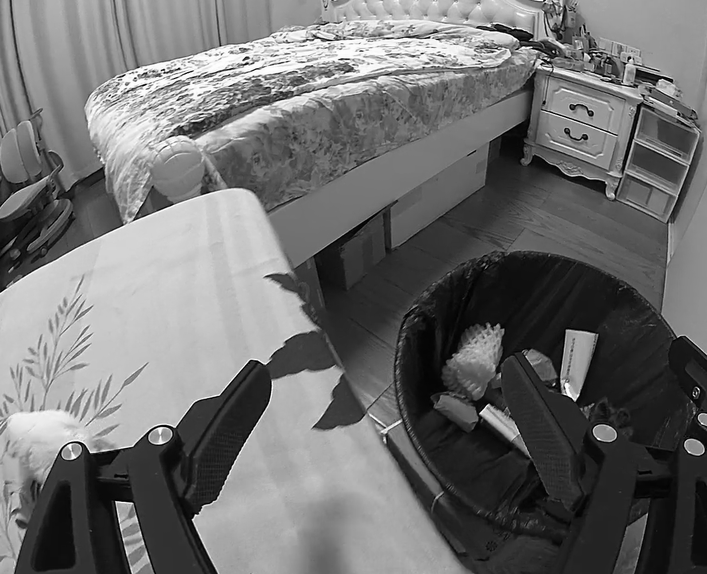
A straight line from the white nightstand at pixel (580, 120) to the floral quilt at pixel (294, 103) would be 137.8cm long.
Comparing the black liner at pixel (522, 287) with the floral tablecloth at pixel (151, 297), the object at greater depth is the black liner.
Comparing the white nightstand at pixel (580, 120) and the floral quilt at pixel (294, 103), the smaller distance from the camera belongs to the floral quilt.
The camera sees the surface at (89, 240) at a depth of 153.1cm.
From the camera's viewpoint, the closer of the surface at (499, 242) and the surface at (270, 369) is the surface at (270, 369).
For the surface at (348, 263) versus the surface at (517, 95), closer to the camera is the surface at (348, 263).
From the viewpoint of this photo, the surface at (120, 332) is 20.4cm away.
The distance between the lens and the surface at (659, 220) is 122.3cm.
